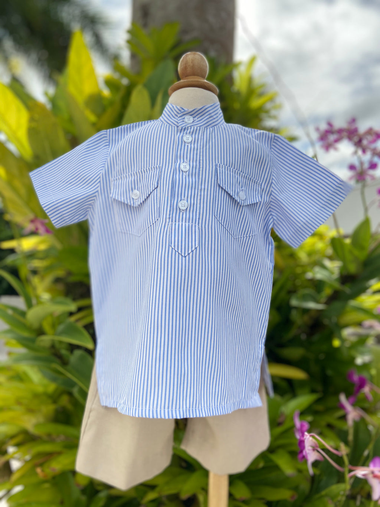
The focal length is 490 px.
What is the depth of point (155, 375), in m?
0.545
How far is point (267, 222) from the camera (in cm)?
62.7
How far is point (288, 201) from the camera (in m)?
0.620
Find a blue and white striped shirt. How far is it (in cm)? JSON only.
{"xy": [184, 251], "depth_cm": 55.8}
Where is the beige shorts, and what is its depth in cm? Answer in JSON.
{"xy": [154, 441], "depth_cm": 68.1}
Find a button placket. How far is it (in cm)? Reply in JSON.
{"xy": [187, 221], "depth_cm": 56.6}
